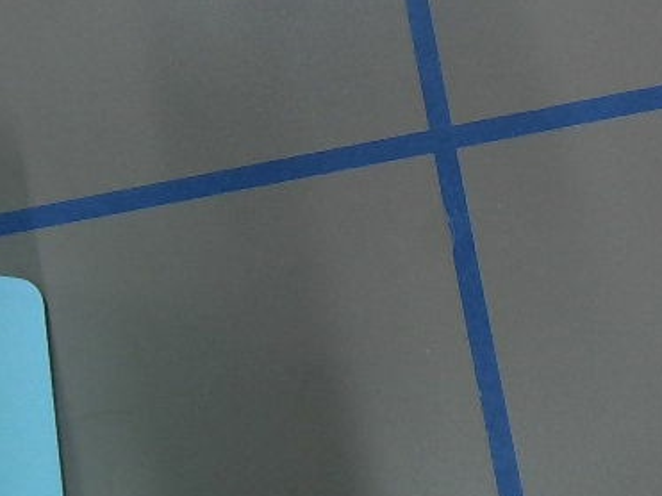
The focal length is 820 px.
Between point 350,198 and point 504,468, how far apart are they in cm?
13.5

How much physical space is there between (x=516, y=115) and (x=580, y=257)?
0.069m

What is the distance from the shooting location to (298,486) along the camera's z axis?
37.0 cm

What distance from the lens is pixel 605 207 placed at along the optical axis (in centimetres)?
36.0

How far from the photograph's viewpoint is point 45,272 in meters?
0.380

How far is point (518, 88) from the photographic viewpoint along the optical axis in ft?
1.192

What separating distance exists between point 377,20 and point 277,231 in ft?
0.348

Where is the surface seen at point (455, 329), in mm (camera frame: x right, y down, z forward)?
(55, 36, 365)

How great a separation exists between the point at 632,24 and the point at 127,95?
0.757 feet

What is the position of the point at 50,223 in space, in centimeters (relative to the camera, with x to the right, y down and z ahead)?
(-12.9, -1.1, 38.0)

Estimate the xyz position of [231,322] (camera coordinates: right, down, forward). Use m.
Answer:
(-0.045, 0.033, 0.373)

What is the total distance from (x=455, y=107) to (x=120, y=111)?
154mm

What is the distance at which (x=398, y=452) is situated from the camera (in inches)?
14.44

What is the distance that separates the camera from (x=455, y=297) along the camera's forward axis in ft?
1.198

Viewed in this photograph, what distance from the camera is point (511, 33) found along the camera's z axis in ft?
1.192

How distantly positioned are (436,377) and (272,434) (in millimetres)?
77

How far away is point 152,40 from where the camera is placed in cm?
37.6

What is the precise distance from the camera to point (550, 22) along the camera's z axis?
0.362m
